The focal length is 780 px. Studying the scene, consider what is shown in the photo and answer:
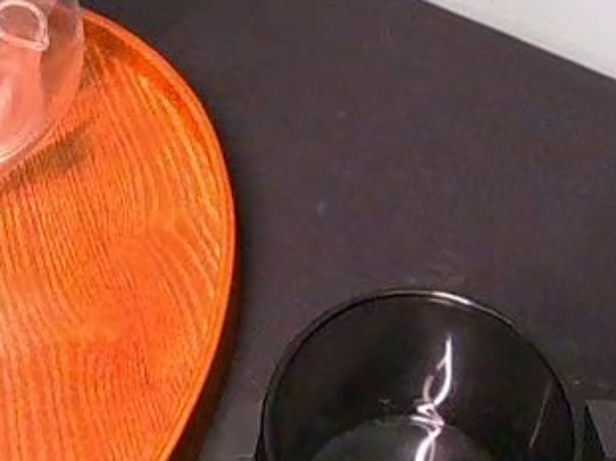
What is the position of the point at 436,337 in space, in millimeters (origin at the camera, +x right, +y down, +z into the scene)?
(32, 27, 194)

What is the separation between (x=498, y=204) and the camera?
0.922 ft

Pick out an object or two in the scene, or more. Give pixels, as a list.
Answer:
- dark glass (420, 396)

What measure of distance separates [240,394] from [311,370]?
0.054 m

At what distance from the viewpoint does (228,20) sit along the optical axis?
0.366 metres

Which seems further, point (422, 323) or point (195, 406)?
point (195, 406)

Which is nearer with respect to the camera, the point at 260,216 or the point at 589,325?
the point at 589,325

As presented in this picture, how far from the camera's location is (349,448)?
0.666 ft

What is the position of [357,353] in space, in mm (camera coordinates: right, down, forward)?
(13, 30, 194)

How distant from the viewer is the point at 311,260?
0.268 metres

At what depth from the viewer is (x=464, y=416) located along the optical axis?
20.1cm

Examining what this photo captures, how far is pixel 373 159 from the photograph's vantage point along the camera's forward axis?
11.81 inches

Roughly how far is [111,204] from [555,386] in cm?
17.2

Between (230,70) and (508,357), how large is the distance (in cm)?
20.2

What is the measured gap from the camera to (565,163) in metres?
0.294

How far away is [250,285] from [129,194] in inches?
2.37

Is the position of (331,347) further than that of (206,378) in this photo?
No

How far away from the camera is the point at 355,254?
0.881 feet
